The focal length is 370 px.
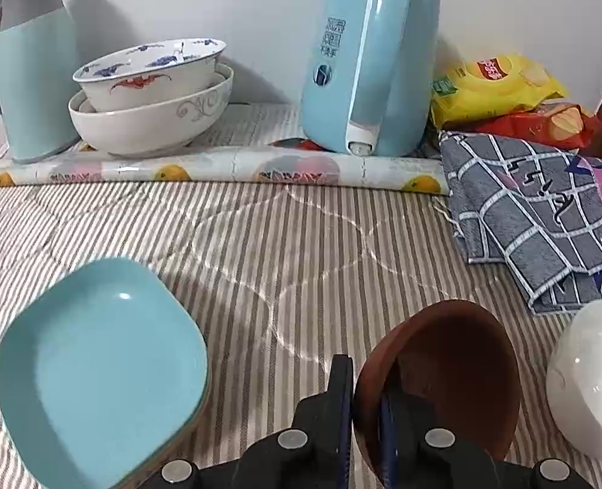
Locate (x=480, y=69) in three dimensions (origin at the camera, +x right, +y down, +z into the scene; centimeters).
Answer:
(21.8, -23.0, 39.9)

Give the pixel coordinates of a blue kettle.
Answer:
(368, 63)

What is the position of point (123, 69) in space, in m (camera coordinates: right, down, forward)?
(-0.239, -0.227, 0.409)

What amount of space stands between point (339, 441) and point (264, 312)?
7.63 inches

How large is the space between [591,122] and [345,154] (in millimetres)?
314

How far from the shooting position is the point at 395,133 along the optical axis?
1.207 feet

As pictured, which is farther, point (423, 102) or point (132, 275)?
point (423, 102)

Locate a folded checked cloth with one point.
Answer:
(556, 226)

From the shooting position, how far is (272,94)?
0.50 metres

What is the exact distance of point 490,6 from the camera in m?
0.38

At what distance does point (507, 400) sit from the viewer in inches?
4.48

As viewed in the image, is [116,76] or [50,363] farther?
[116,76]

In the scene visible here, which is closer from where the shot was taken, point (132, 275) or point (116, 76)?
point (132, 275)

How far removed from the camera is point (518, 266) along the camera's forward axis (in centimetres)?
25.0

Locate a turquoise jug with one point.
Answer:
(32, 63)

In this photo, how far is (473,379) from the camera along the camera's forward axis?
0.405ft

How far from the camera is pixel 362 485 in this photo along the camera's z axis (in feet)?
0.59

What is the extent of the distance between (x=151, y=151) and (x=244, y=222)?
0.14m

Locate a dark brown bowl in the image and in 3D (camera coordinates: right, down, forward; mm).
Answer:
(453, 378), at (58, 51, 128)

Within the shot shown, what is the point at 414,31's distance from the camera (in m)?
0.31

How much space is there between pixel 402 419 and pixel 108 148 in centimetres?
37.7
